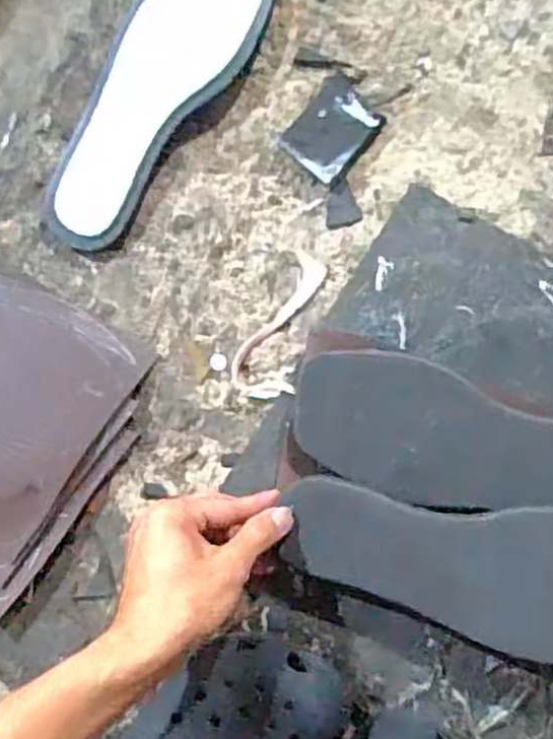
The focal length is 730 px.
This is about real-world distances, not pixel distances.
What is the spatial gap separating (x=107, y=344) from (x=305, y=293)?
0.148 metres

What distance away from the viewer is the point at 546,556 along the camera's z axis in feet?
1.541

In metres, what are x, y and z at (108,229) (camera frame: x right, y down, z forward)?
(-0.125, -0.102, 0.540)

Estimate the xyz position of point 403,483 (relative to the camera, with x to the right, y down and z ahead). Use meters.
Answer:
(0.083, 0.075, 0.477)

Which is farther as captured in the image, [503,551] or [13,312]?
[13,312]

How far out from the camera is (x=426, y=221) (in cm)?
51.7

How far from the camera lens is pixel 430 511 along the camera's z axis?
47.7 cm

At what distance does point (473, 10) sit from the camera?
0.551 metres

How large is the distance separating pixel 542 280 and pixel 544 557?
184 mm

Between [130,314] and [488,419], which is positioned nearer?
[488,419]

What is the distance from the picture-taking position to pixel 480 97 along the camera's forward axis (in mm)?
545

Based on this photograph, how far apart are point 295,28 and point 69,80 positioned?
0.568ft

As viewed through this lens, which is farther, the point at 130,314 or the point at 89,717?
the point at 130,314

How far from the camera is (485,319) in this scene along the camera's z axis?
1.623 ft

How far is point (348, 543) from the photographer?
0.479 metres

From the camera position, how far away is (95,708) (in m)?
0.366

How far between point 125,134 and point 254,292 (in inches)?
5.90

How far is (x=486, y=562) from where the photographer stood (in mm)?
474

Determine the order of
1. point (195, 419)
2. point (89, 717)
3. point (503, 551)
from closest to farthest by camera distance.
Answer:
point (89, 717)
point (503, 551)
point (195, 419)

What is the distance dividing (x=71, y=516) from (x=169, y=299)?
0.170 m

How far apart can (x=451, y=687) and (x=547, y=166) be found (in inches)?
14.35

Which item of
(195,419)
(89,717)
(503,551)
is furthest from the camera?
(195,419)

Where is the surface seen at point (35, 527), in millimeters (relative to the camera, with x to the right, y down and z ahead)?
(-170, 111, 501)
